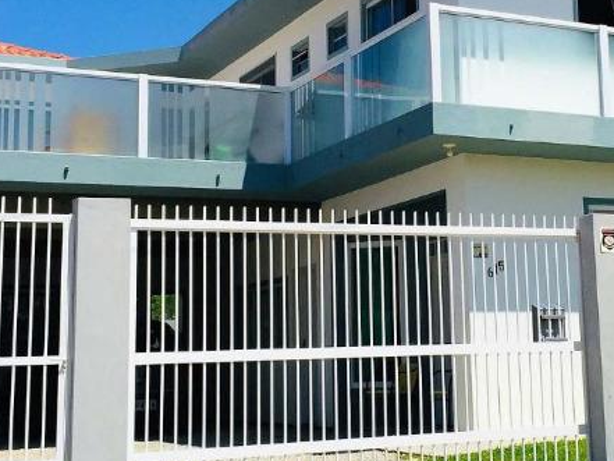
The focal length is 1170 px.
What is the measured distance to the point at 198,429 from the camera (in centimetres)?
1506

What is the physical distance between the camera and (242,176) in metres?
15.6

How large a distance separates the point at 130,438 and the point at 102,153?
7.56 metres

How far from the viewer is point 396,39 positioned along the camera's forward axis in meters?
13.1

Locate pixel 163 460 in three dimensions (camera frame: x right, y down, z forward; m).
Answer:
(-0.95, 1.54, 8.16)

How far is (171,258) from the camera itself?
18938 mm

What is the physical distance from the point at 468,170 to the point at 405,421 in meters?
3.93

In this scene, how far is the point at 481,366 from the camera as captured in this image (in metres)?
10.6

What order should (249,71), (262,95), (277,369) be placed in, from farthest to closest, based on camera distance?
(249,71)
(262,95)
(277,369)

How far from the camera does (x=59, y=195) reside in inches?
603

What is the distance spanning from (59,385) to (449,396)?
4385 millimetres

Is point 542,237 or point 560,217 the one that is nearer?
point 542,237

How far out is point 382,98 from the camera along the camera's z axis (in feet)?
43.9

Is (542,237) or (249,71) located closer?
(542,237)

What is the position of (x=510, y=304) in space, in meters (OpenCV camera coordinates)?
(1.93, 0.70, 11.04)

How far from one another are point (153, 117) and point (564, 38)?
541cm

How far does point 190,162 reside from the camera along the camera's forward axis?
1525 centimetres

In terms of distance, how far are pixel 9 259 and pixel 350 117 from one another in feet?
21.3

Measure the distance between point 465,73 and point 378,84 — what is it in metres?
1.39

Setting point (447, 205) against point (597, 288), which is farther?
point (447, 205)

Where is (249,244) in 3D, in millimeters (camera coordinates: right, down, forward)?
(-794, 190, 16955)

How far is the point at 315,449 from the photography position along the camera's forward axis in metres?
8.55

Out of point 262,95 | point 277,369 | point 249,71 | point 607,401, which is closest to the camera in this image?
point 607,401
